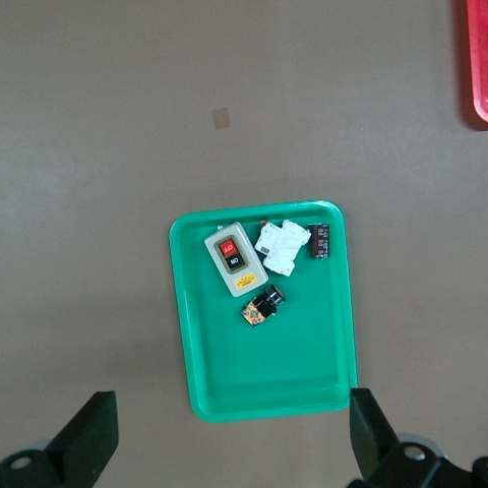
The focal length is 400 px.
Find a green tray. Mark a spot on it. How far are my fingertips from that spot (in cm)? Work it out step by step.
Where the fingertips would meet: at (235, 397), depth ≈ 16.4 cm
Green tray: at (292, 365), depth ≈ 63.7 cm
Forward = object depth − fingertip depth = 63.7 − 16.4 = 47.3 cm
Right of the fingertips ≈ 6.2 cm
Down from the fingertips ≈ 12.7 cm
Distance = √(forward² + right² + down²) = √(47.3² + 6.2² + 12.7²) = 49.4 cm
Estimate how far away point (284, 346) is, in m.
0.633
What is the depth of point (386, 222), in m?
0.616
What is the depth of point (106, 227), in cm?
61.6
